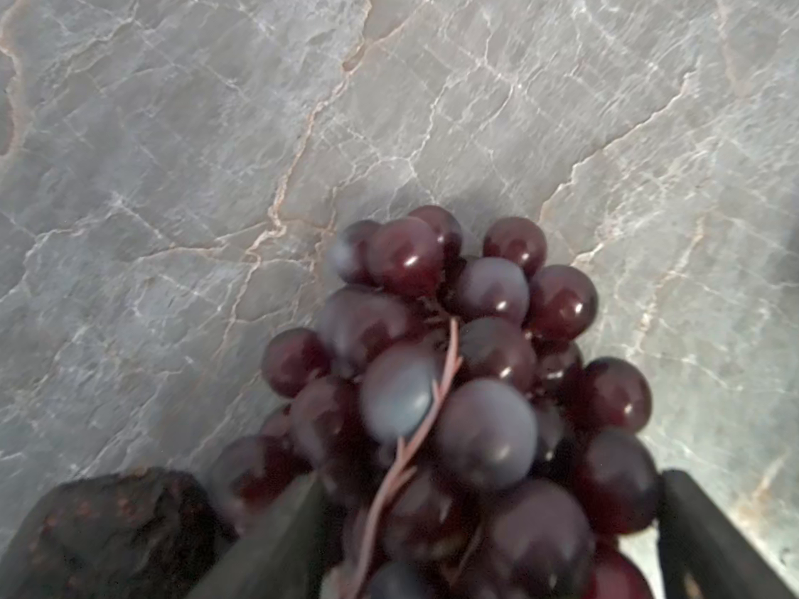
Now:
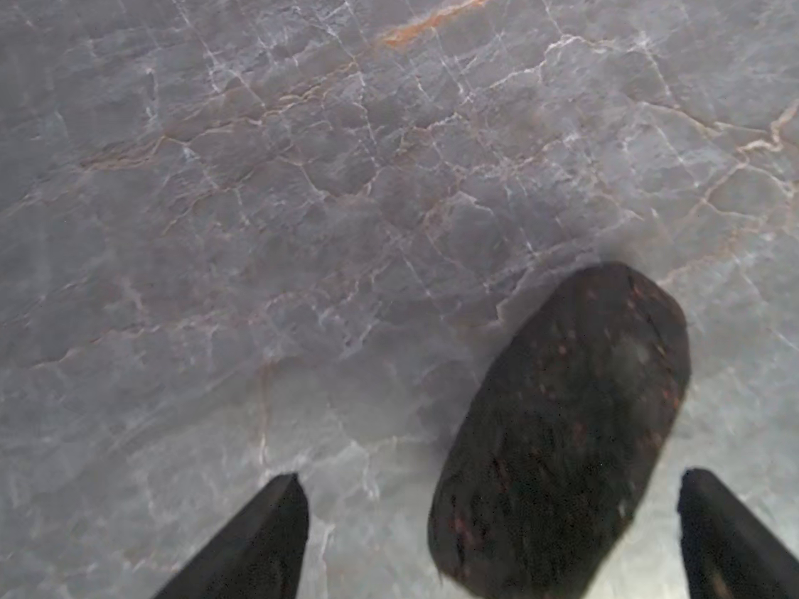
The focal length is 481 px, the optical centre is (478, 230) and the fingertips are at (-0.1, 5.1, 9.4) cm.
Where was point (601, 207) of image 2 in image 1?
[133, 384]
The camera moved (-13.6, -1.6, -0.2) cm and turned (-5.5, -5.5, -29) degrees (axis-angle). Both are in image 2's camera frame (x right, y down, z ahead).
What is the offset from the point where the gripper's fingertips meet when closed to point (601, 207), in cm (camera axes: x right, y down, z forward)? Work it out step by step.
In image 1: (133, 384)
Lens distortion: small
With the camera's turn undone = (133, 384) rotated by (5.5, 5.5, 29) degrees = (182, 168)
Shift in x = 182 - 601 = -419 px
Pixels from centre = 182 - 478 = -296 px
Depth = (focal length * move right - pixels from centre * move ahead) / shift = (481 * (-13.6) - (-296) * (-0.2)) / (-419) = (-6541.6 - 59.2) / (-419) = -6600.8 / (-419) = 15.8 cm
Right of the camera = (x - centre x) * depth / focal length = (601 - 478) * 15.8 / 481 = 4.0 cm
Down from the camera = (y - centre y) * depth / focal length = (207 - 230) * 15.8 / 481 = -0.8 cm
Offset = (right, down, depth) - fingertips = (4.0, -0.8, 15.8) - (-0.1, 5.1, 9.4) = (4.1, -5.9, 6.4) cm
Between the fingers? no
